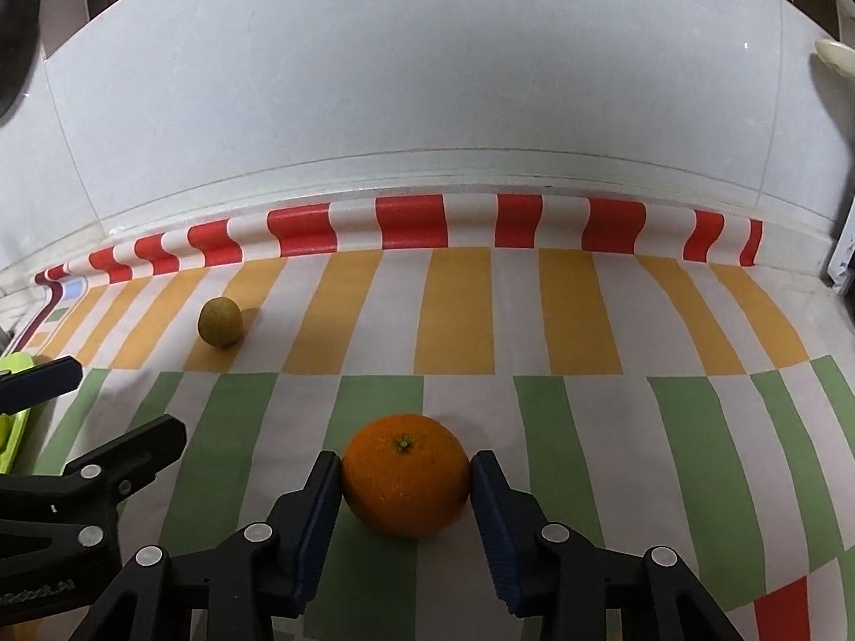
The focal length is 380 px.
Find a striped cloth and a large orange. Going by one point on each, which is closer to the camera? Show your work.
Striped cloth: at (648, 394), depth ≈ 15.0 cm
Large orange: at (405, 469), depth ≈ 10.3 cm
Comparison: 10.3 < 15.0
Answer: large orange
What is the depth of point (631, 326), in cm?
18.1
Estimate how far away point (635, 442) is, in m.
0.136
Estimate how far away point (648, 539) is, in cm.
10.7
